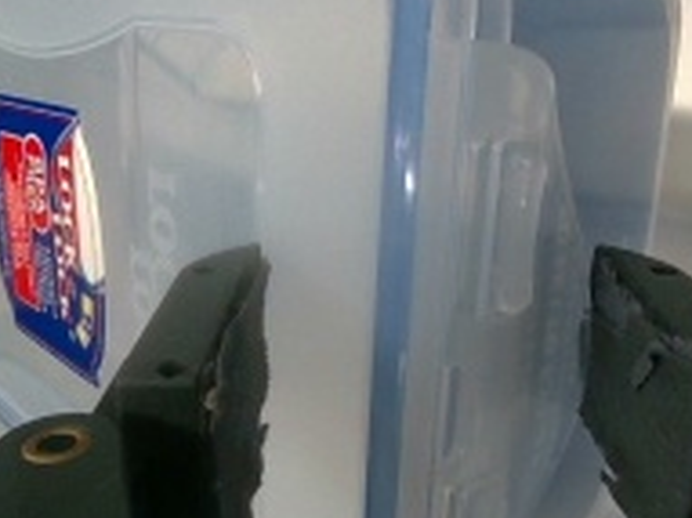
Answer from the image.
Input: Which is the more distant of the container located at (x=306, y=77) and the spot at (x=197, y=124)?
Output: the spot at (x=197, y=124)
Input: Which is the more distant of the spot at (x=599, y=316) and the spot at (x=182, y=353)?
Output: the spot at (x=599, y=316)
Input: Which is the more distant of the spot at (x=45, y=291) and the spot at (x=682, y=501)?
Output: the spot at (x=45, y=291)
